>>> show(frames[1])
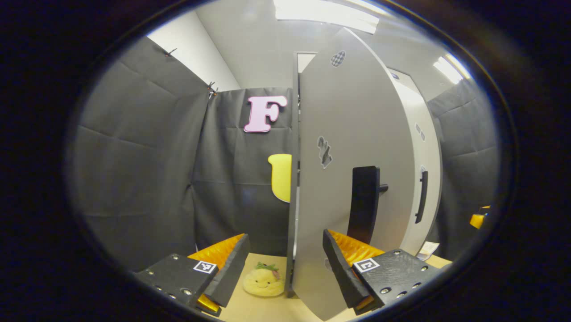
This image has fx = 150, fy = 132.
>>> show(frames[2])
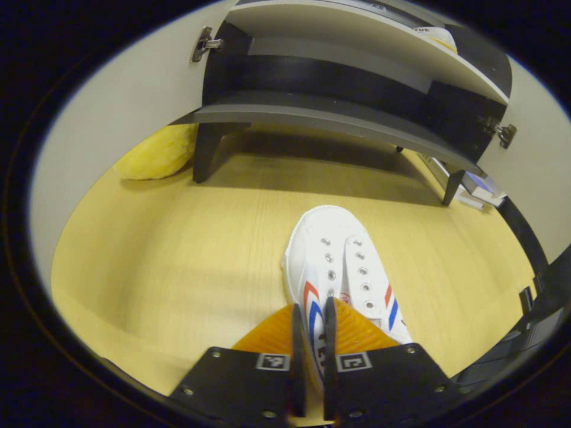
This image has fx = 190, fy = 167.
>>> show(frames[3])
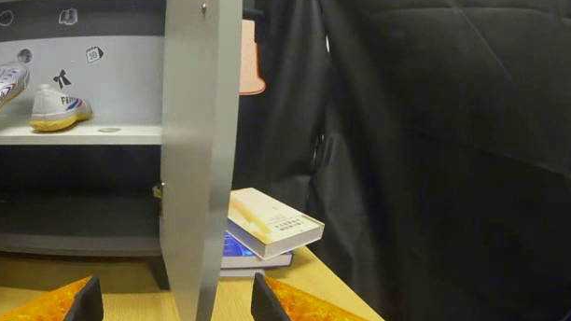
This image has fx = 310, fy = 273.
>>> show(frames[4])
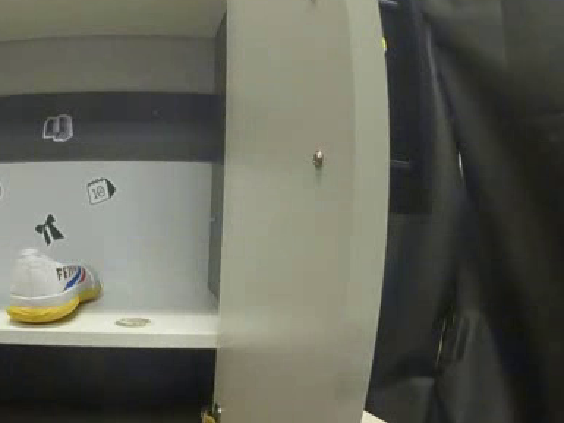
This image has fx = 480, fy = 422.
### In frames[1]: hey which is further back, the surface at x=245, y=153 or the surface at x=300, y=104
the surface at x=245, y=153

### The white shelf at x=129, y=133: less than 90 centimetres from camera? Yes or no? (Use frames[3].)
yes

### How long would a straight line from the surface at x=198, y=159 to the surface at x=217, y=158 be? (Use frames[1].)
17 centimetres

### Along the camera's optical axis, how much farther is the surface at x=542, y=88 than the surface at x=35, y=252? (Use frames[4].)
41 centimetres

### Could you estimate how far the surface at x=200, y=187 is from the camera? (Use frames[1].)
90 centimetres

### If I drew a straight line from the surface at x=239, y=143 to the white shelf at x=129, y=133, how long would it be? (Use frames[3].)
68 centimetres

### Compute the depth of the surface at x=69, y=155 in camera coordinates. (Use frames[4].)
61 centimetres

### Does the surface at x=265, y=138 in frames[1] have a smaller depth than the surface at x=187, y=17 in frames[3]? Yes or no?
no

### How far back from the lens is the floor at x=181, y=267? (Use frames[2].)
18 centimetres

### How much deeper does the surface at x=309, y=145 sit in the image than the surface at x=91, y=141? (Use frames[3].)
78 centimetres

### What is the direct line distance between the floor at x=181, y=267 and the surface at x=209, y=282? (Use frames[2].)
4 centimetres

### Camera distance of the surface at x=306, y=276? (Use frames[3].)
69 centimetres

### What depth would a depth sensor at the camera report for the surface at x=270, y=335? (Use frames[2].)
9 centimetres

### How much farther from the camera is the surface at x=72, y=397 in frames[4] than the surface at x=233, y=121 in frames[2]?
39 centimetres

